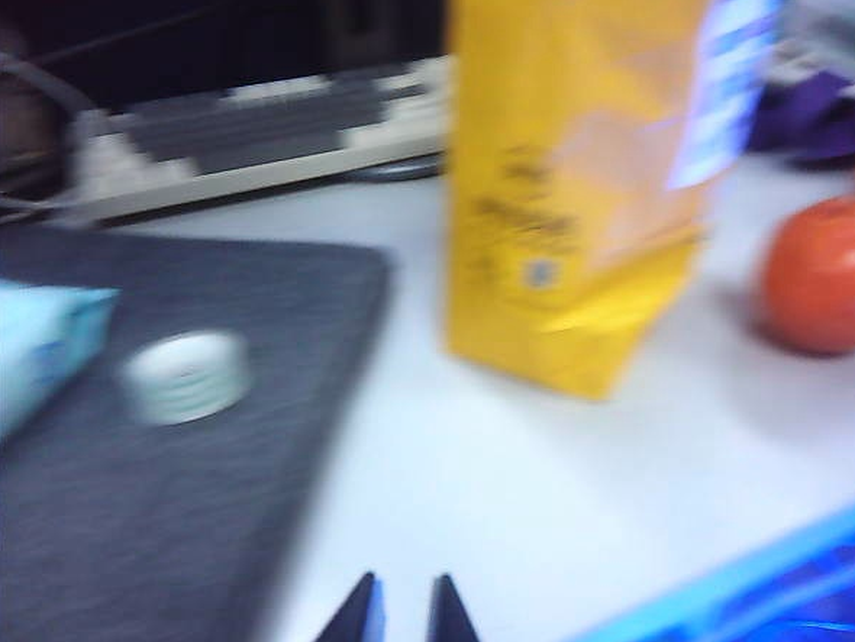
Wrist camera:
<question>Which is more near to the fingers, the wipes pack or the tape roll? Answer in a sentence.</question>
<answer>The hand is nearer to either the wipes pack or the tape roll, and that one is the tape roll.</answer>
